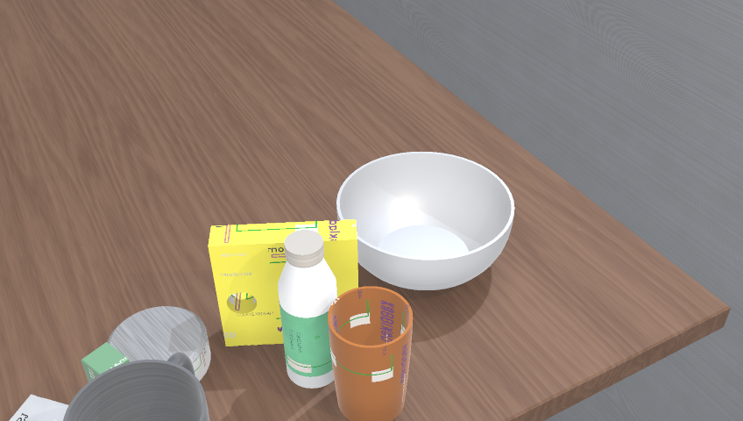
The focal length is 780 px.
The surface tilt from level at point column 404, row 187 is 64°.
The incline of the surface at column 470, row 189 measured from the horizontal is 72°.
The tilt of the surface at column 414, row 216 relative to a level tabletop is 38°.
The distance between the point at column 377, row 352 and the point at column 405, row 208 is 283 mm.
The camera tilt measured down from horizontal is 38°.
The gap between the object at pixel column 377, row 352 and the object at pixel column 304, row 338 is 5 mm.
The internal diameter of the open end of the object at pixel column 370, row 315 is 61 mm.
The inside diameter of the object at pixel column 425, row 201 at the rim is 165 mm.
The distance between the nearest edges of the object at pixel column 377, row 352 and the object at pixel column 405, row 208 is 68 mm.
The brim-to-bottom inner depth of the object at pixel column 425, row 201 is 69 mm.
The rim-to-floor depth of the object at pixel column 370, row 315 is 95 mm.
